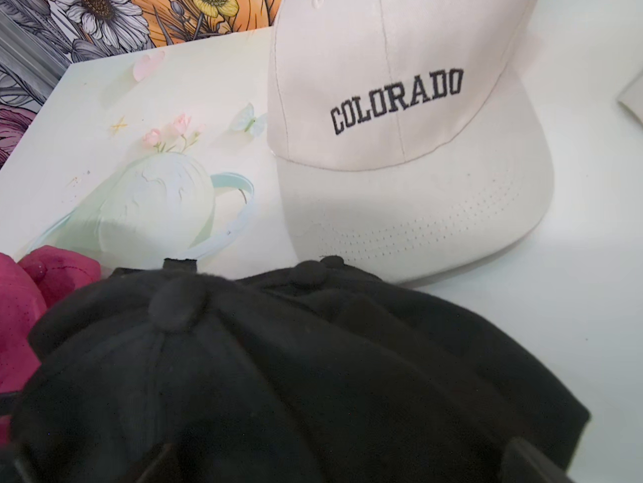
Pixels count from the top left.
Input: Which direction, left or right, would the cream brim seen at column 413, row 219 travel in this view if relocated farther from the gripper on the same side? Answer in JSON.
Output: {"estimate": "right"}
Input: Are both of these false from the camera's view: 'the cream brim is left of the gripper' and 'the gripper is right of the cream brim'? Answer in JSON.
Output: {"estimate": "yes"}
